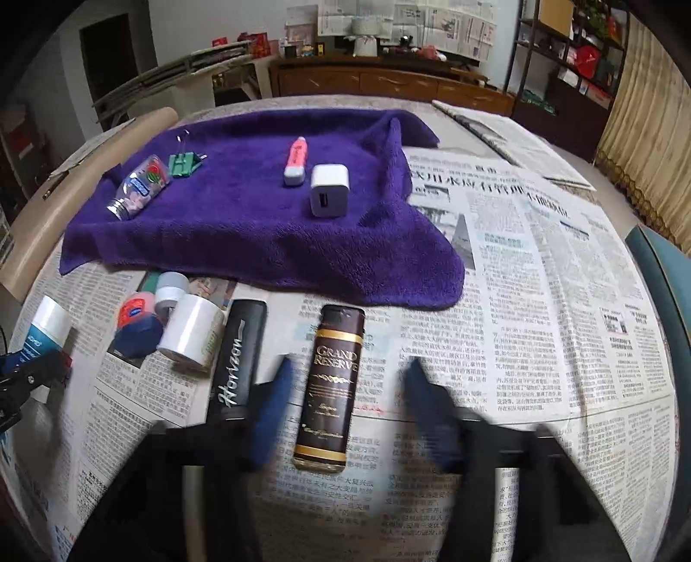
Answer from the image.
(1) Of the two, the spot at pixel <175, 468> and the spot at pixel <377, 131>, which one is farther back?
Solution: My answer is the spot at pixel <377, 131>.
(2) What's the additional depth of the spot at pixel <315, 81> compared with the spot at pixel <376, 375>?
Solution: Looks like 1337 millimeters.
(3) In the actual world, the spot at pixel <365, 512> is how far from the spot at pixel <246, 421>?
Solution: My estimate is 68 millimeters.
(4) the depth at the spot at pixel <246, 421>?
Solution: Looks like 74 millimeters.
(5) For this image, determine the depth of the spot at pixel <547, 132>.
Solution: It's 1451 millimeters away.
